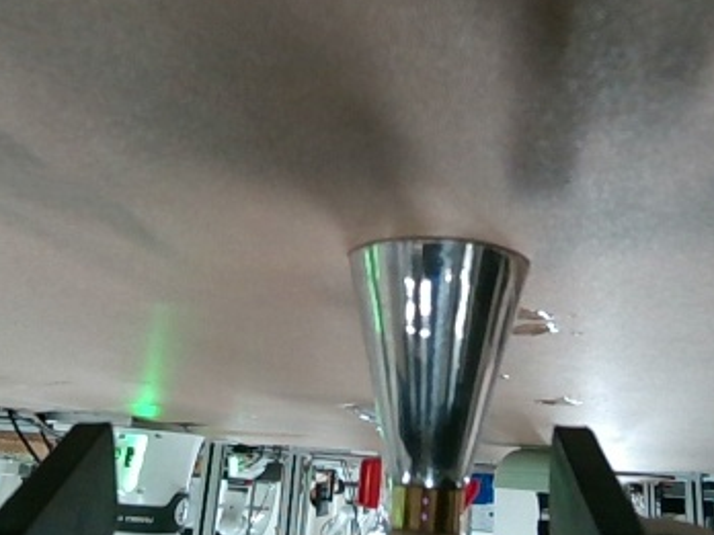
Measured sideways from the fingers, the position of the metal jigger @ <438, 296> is 22 millimeters right.
